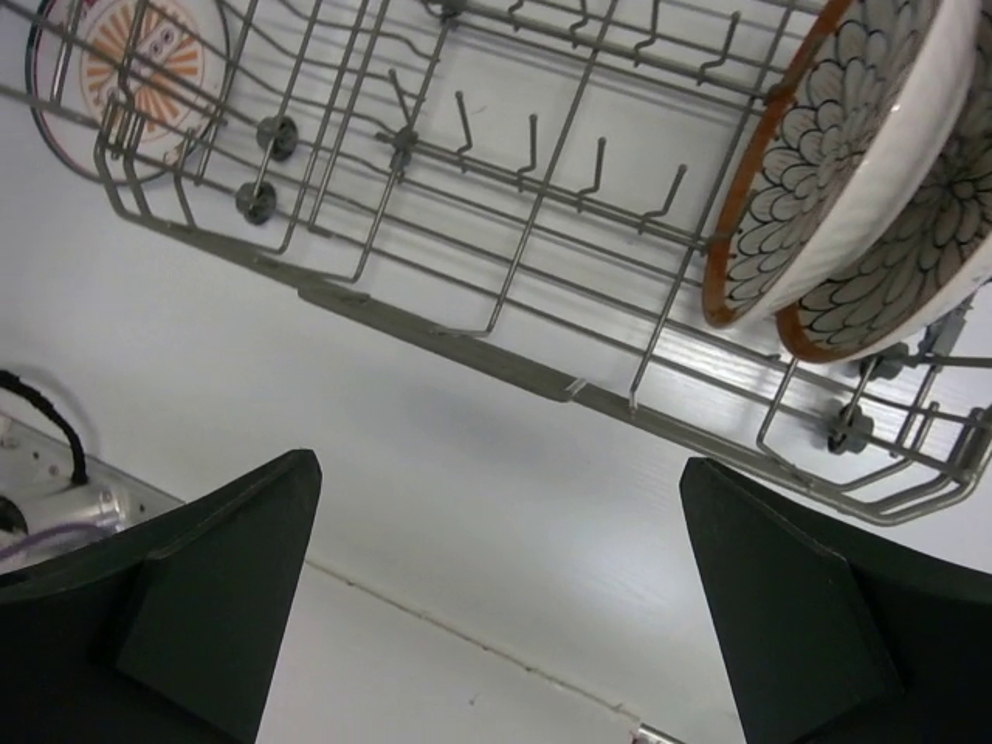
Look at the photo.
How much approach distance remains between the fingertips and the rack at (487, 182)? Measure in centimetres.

Estimated 32.1 centimetres.

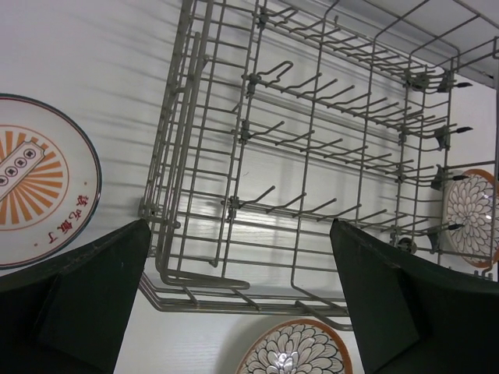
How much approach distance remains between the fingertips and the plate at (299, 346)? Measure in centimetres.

Estimated 3.4 centimetres.

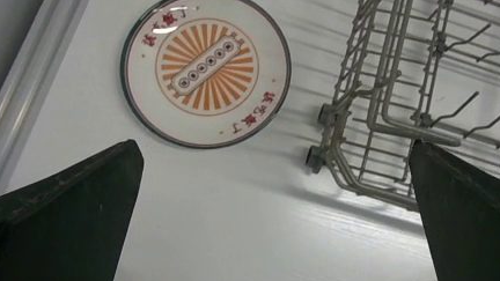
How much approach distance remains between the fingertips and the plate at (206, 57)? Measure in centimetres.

Estimated 30.5 centimetres.

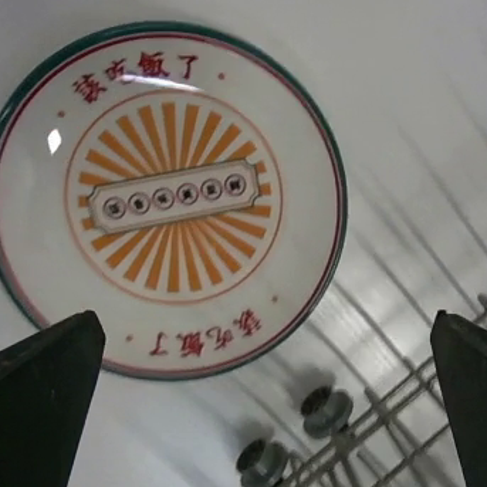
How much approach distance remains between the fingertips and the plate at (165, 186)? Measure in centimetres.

Estimated 15.0 centimetres.

